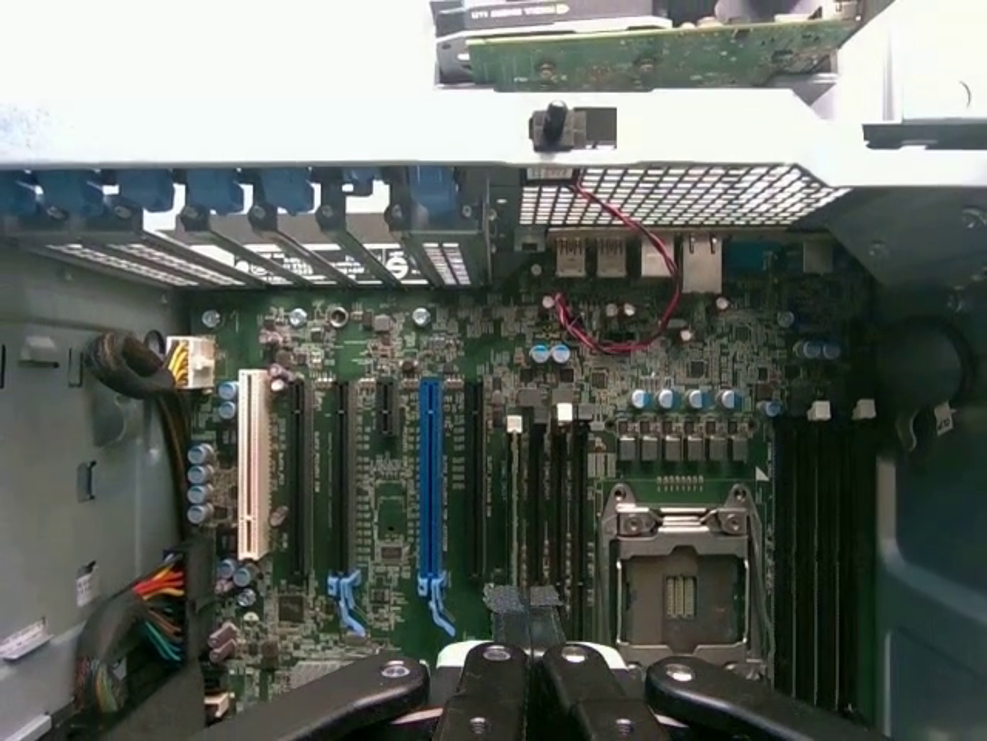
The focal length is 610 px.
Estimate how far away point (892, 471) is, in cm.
27.7
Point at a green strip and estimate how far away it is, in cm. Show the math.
Position in the image: (665, 56)
Edges: (473, 68), (833, 51)
Size in pixels = √((833 − 473)² + (68 − 51)²) = 360 px
True size ≈ 14.6 cm
Distance from the camera = focal length × true size / size in pixels = 610 × 14.6 / 360 = 24.7 cm
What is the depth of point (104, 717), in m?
0.214
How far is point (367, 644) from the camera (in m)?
0.287
